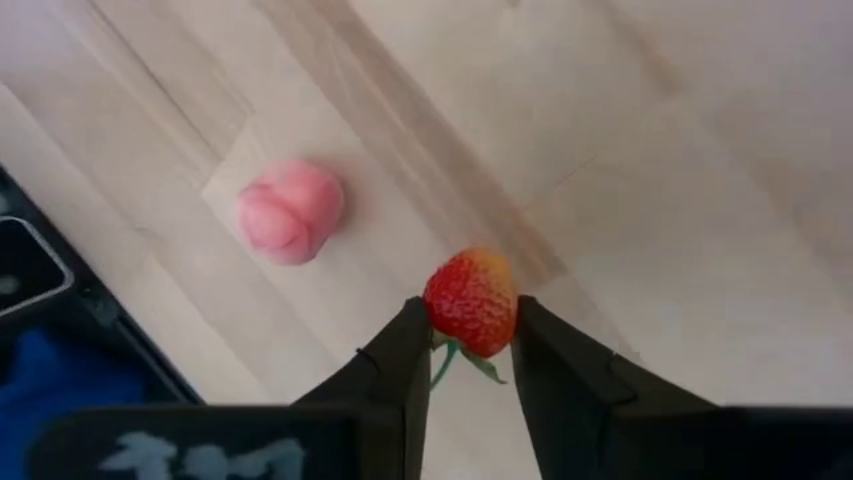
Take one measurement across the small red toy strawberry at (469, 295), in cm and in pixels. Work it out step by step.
Actual size ≈ 2.7 cm
Edges: (466, 250), (475, 365)
Size in the image = √((475 − 466)² + (365 − 250)²) = 115 px
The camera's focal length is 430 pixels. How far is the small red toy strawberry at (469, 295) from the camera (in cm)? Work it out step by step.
Depth = focal length × actual size / size in the image = 430 × 2.7 / 115 = 10.1 cm
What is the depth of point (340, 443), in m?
0.035
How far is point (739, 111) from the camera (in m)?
0.092
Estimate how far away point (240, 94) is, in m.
0.140
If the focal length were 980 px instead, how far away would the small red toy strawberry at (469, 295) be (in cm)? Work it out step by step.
Depth = focal length × actual size / size in the image = 980 × 2.7 / 115 = 23.0 cm
